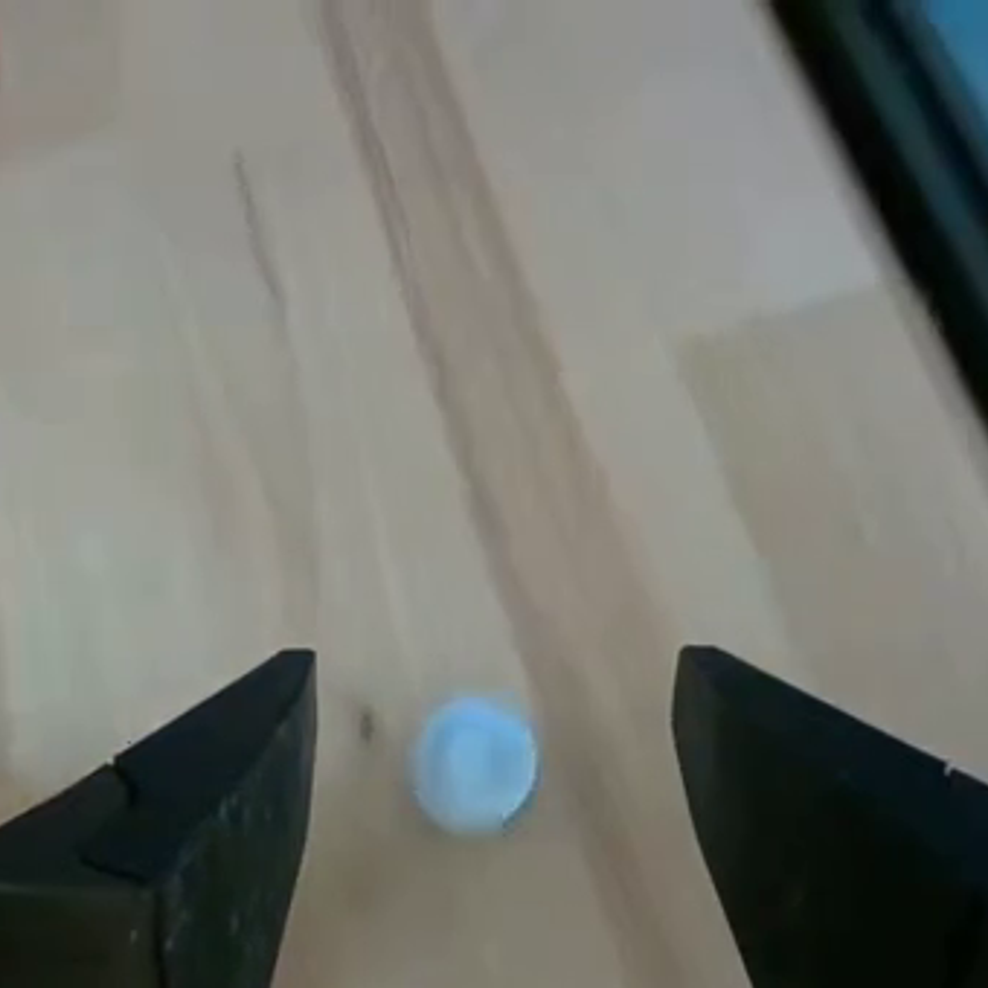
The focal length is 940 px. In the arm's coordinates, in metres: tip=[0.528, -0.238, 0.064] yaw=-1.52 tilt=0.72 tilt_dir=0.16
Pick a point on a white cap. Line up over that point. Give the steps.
White cap: at (478, 745)
Where the gripper would land: (507, 721)
Offset right in the picture ≈ -0.004 m
Offset up in the picture ≈ -0.003 m
Picture right, in the arm's axes = (cos(yaw), sin(yaw)) = (cos(-1.52), sin(-1.52)) = (0.051, -0.999)
Picture up, in the arm's axes = (-sin(yaw), cos(yaw)) = (0.999, 0.051)
Move = offset right * picture right + offset up * picture up = -0.004 * (0.051, -0.999) + (-0.003) * (0.999, 0.051) = (-0.003, 0.004) m
Goal = tip + move = (0.528, -0.238) + (-0.003, 0.004) = (0.525, -0.234) m
Distance to move = sqrt((-0.003)^2 + 0.004^2) = 0.005 m
Already lined up (within 0.02 m)? 0.005 < 0.02, so yes
